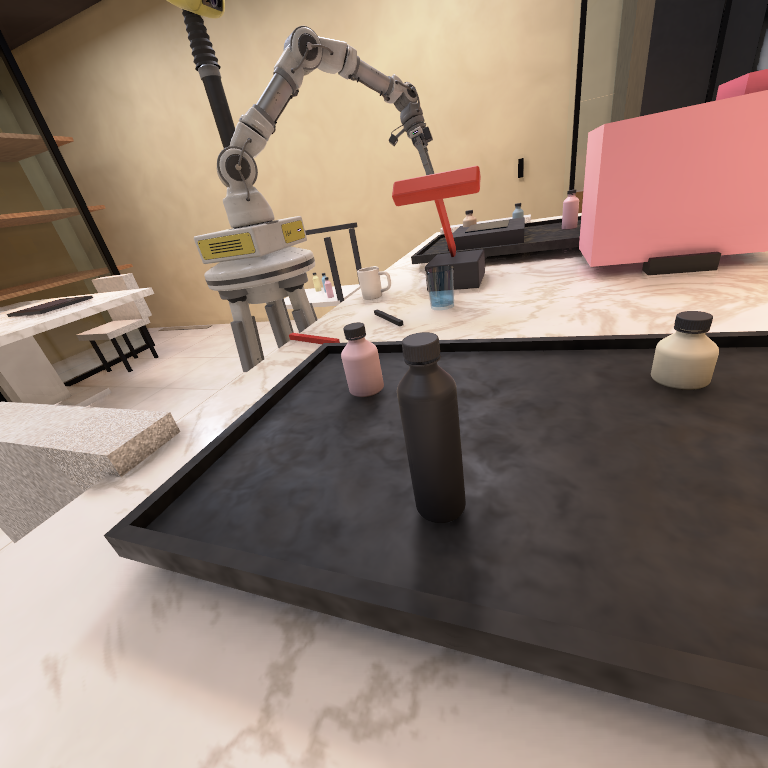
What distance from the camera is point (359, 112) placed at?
9.788 feet

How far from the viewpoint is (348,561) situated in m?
0.289

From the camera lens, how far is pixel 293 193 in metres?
3.489

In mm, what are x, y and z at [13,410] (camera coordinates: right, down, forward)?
(-728, 52, 713)

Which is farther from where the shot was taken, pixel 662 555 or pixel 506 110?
pixel 506 110

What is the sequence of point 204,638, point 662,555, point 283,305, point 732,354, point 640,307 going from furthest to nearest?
point 283,305 → point 640,307 → point 732,354 → point 204,638 → point 662,555

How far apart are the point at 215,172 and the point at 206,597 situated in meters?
4.316

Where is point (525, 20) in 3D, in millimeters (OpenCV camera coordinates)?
(942, -2420, 2417)

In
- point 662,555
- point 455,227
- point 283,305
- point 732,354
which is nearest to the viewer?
point 662,555

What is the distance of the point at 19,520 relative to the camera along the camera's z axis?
2.538 feet

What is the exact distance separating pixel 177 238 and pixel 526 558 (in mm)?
4970

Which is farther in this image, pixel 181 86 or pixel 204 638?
pixel 181 86

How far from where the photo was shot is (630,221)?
0.903 m

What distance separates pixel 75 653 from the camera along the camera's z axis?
0.305 meters

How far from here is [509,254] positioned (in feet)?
4.711

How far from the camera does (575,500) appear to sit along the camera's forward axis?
305 mm

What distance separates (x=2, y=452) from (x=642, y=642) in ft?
2.940

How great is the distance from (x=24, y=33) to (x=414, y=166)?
4.003m

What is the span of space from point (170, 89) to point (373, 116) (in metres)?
2.026

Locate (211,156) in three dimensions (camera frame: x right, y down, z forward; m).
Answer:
(-1.696, -2.237, 3.570)

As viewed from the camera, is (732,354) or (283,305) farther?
(283,305)

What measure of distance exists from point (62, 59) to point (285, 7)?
8.347ft

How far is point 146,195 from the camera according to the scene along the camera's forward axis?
13.219 ft
